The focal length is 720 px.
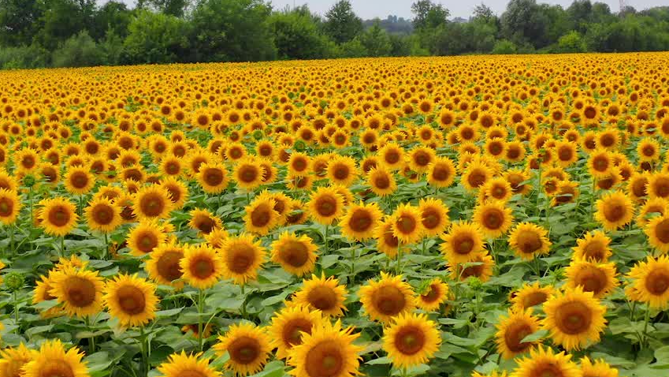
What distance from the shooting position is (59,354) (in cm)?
315

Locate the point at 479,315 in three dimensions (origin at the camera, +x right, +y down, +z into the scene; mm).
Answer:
(863, 753, 4376)

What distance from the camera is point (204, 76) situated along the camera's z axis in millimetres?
22485

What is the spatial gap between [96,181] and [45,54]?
58.0 metres

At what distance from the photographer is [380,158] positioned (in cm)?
767

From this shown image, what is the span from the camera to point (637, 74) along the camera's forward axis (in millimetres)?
19303

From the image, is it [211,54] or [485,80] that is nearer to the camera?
[485,80]

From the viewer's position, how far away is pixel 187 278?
423 centimetres

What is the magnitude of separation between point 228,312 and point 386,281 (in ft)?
4.38

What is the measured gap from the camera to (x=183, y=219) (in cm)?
677

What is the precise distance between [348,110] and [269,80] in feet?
25.0

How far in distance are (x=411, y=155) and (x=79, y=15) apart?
2906 inches

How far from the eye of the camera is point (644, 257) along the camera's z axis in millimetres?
5677

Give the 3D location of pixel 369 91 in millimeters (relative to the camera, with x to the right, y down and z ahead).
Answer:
(799, -2254, 16730)

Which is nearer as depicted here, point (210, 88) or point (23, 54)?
point (210, 88)

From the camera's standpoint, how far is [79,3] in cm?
7601

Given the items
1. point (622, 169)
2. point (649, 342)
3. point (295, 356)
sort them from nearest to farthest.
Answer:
point (295, 356) → point (649, 342) → point (622, 169)

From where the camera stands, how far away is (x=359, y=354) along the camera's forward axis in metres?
3.25

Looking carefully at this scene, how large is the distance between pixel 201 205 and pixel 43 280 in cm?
313

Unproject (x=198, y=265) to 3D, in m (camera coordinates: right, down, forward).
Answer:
(-0.80, 0.45, 4.23)

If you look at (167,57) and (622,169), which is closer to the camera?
(622,169)

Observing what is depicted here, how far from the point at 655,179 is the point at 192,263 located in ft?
14.0

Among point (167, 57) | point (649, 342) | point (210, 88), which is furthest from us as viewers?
point (167, 57)
